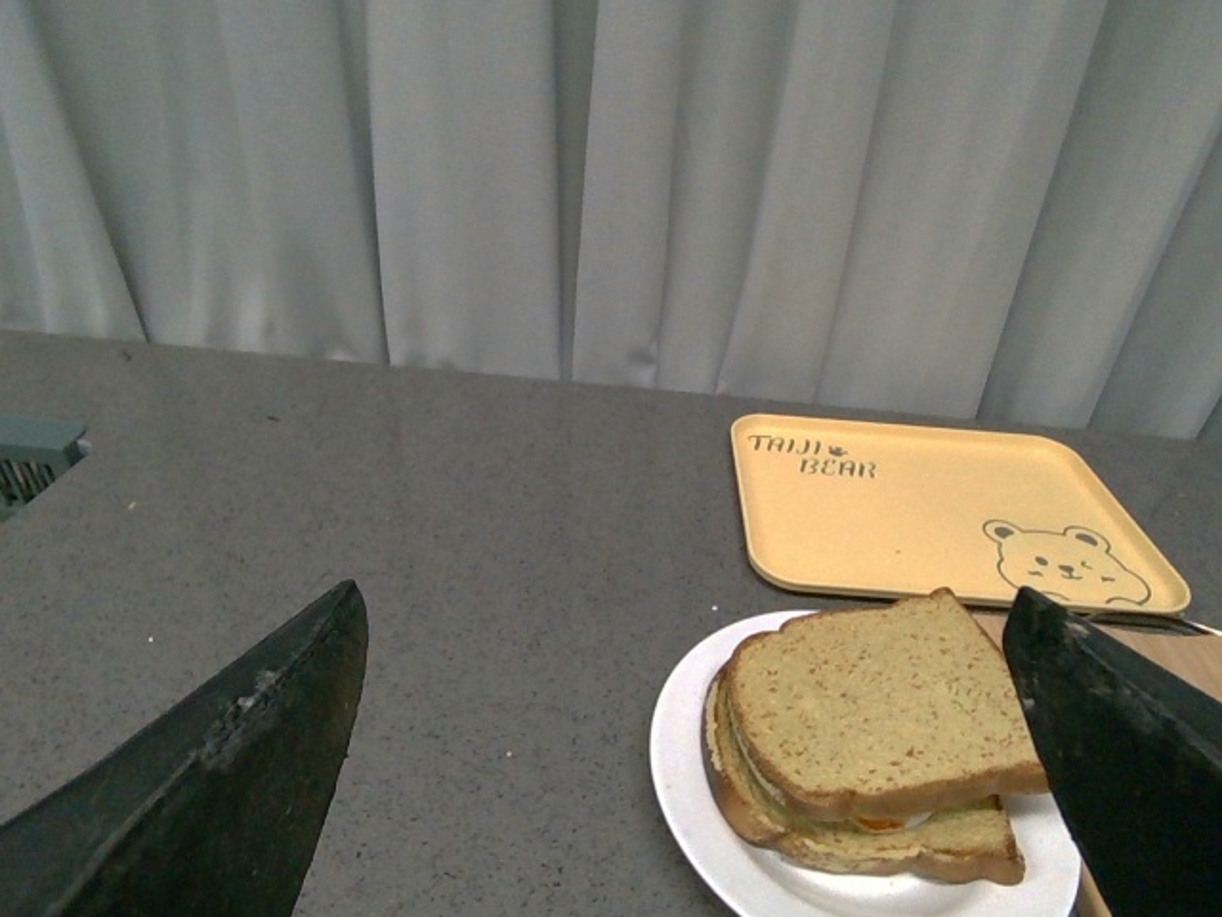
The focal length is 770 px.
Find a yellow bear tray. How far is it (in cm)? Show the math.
Position in the image: (888, 511)
Endpoints: (742, 500), (1140, 529)
Span in the image = sqrt((1140 - 742)^2 + (529 - 500)^2) = 399 px
Physical span: about 31.0 cm
Distance from the camera = focal length * physical span / span in the image = 770 * 31.0 / 399 = 59.8 cm
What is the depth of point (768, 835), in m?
0.343
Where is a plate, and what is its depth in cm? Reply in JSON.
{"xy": [753, 879], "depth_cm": 32.5}
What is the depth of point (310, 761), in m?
0.083
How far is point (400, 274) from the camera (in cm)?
71.8
